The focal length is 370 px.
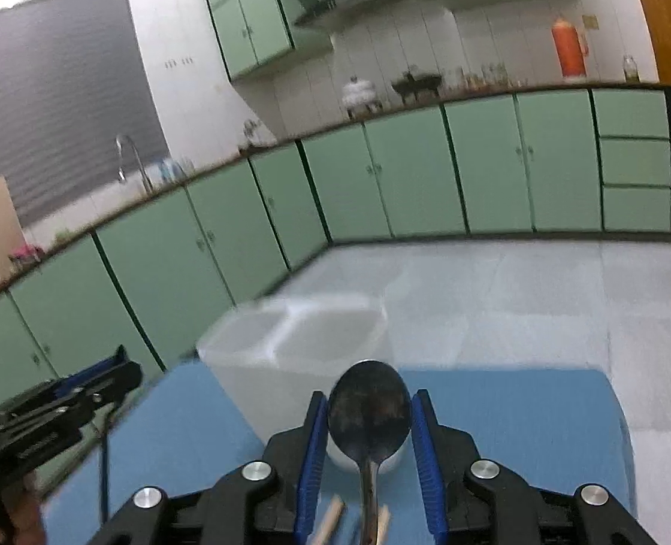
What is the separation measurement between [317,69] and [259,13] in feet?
2.17

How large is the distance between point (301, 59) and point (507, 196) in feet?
5.80

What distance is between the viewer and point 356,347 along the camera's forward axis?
0.892 ft

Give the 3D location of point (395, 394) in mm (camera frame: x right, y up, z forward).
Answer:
(19, -40, 115)

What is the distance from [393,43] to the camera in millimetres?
2093

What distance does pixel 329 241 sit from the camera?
8.132 ft

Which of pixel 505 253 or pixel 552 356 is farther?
pixel 505 253

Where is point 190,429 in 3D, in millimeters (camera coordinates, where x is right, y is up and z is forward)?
(-178, -181, 386)

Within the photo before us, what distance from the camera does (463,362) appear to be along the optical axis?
1.08m

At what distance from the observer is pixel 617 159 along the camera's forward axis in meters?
1.26

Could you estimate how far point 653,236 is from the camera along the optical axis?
4.239ft

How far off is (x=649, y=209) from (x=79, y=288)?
252.1cm

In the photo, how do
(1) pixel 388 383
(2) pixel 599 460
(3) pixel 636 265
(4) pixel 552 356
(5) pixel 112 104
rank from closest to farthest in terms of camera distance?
(1) pixel 388 383 → (2) pixel 599 460 → (4) pixel 552 356 → (3) pixel 636 265 → (5) pixel 112 104

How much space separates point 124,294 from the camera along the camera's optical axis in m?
1.36

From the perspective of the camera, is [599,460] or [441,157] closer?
[599,460]

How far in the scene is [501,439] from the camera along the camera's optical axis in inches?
9.97

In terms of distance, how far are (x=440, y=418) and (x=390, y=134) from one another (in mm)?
1825

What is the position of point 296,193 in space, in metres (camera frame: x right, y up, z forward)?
(-0.241, 0.488, 2.221)

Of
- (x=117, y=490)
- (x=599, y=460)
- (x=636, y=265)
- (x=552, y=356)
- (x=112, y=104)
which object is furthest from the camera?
(x=112, y=104)

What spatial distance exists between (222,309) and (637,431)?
68.37 inches

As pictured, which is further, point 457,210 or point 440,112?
point 457,210

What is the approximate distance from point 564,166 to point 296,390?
173.1 centimetres

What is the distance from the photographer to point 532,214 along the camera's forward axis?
1.65 m
